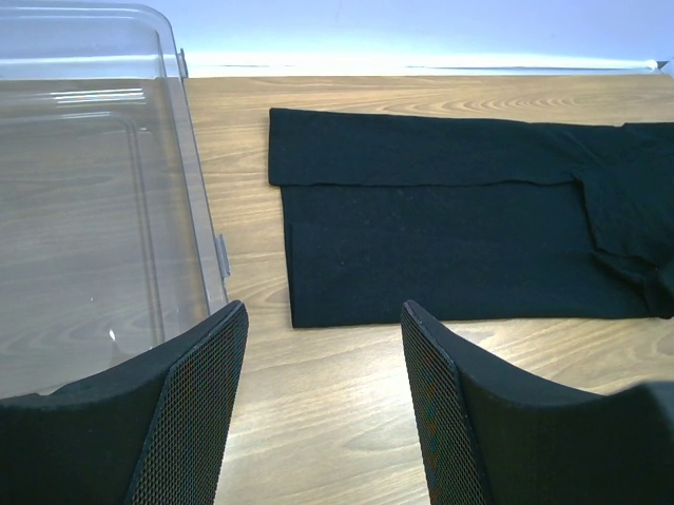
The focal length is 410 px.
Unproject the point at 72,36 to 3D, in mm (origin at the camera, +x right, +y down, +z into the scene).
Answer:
(-291, -237, 454)

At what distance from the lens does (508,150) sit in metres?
0.560

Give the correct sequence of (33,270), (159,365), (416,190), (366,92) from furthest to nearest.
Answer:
1. (366,92)
2. (416,190)
3. (33,270)
4. (159,365)

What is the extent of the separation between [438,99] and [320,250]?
31.0 cm

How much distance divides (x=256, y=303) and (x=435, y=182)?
26.4 cm

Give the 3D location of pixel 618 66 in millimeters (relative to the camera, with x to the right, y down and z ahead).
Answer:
(508, -335, 739)

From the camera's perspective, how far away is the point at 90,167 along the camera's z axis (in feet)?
1.412

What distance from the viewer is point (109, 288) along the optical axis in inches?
14.82

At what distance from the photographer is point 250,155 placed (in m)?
0.477

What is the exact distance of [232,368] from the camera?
12.6 cm

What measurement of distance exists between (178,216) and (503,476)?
16.36 inches

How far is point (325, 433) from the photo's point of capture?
1.161ft

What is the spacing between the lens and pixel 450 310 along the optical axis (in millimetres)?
429

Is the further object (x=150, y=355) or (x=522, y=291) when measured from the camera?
(x=522, y=291)

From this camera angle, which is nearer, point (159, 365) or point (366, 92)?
point (159, 365)

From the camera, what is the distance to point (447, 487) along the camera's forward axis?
0.085 m

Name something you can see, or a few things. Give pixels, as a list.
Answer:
- clear bin (94, 211)

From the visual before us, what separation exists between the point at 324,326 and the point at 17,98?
41.7cm
